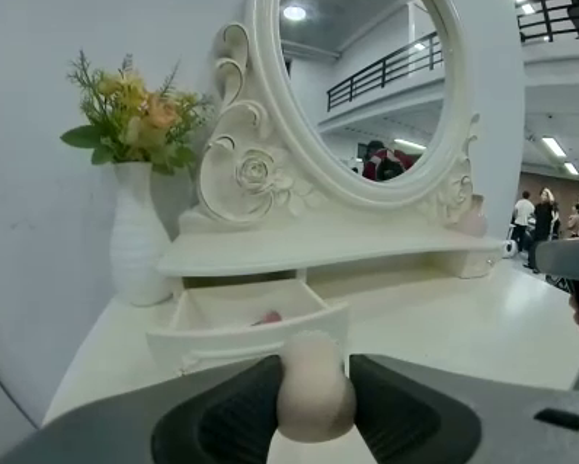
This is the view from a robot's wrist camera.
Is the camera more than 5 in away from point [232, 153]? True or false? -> True.
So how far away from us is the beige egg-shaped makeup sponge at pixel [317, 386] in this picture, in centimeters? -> Approximately 7.6 cm.
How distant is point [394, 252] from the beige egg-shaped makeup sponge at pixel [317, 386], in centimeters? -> Approximately 28.8 cm.
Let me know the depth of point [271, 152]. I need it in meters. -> Approximately 0.339 m.
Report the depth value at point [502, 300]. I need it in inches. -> Approximately 12.4 in.
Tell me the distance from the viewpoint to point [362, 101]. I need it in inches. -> Approximately 182.2 in.
